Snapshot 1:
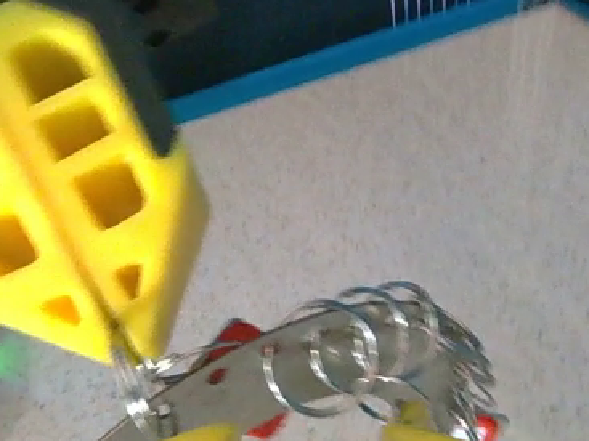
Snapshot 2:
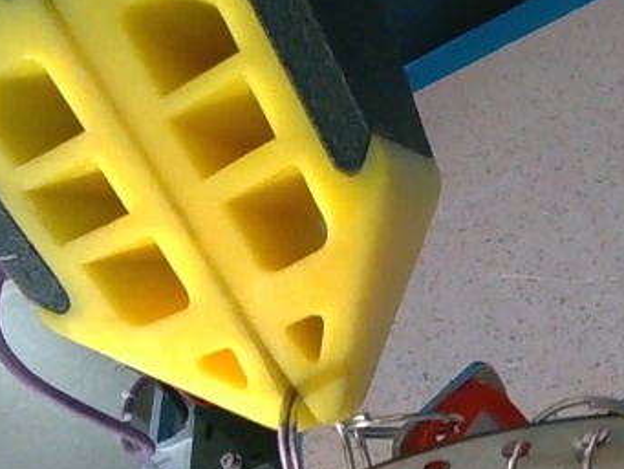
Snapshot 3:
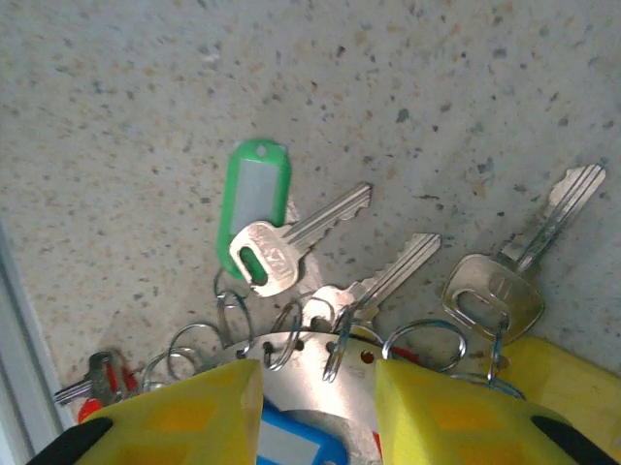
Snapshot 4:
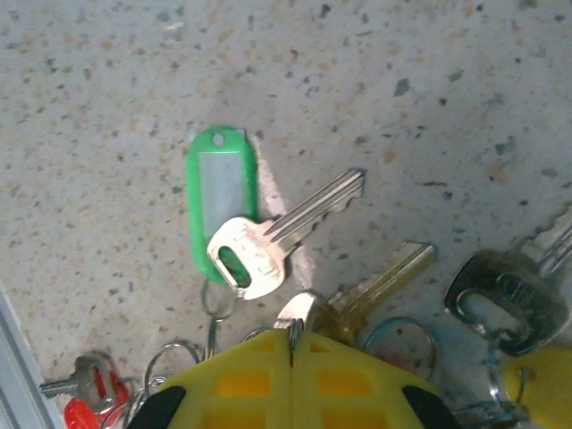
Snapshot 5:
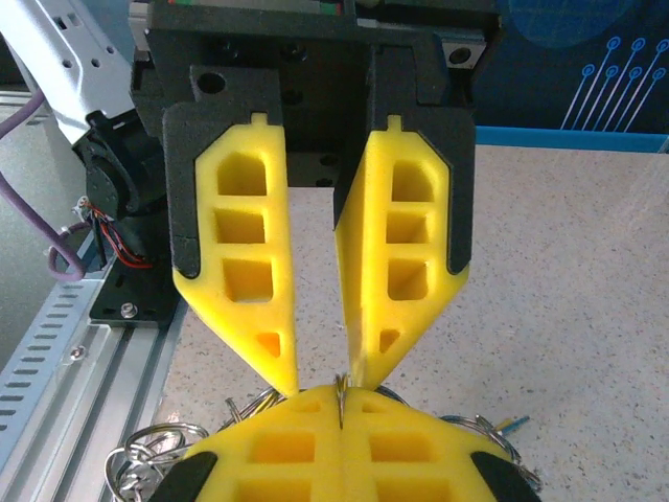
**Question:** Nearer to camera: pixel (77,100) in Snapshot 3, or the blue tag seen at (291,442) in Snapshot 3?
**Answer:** the blue tag seen at (291,442) in Snapshot 3

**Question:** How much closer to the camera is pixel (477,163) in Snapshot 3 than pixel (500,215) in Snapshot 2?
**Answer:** 38.8 centimetres

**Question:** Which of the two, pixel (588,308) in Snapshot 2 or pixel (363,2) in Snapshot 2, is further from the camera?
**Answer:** pixel (588,308) in Snapshot 2

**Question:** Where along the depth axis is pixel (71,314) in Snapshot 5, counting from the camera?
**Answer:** 36.5 centimetres

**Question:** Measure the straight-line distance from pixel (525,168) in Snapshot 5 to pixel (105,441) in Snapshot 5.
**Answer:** 57.7 centimetres

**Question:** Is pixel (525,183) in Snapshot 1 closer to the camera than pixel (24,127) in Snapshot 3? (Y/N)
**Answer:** N

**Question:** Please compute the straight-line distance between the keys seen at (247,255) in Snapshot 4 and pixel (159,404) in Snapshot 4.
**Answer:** 5.2 centimetres

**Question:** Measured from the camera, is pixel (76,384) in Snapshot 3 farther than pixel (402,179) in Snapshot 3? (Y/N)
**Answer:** Y

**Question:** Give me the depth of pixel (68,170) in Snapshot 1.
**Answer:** 10.4 centimetres

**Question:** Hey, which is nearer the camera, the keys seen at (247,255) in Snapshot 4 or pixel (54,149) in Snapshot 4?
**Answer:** the keys seen at (247,255) in Snapshot 4

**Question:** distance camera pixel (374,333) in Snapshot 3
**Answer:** 11.9 centimetres

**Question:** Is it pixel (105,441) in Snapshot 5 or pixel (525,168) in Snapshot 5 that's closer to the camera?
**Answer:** pixel (105,441) in Snapshot 5

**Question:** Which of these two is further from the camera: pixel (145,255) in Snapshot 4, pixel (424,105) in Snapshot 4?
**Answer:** pixel (145,255) in Snapshot 4

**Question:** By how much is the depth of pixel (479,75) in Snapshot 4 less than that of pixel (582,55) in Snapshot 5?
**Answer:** 52.3 centimetres

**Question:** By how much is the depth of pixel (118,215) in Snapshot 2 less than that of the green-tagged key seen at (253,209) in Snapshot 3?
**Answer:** 3.4 centimetres

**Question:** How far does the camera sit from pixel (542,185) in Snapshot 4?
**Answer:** 7.8 centimetres

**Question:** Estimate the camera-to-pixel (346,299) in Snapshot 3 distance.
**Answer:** 12.3 centimetres

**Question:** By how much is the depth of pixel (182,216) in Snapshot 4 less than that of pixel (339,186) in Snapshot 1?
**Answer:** 47.0 centimetres

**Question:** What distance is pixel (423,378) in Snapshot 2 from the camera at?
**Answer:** 42.8 centimetres

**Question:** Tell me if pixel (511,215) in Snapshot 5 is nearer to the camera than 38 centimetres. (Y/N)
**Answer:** N

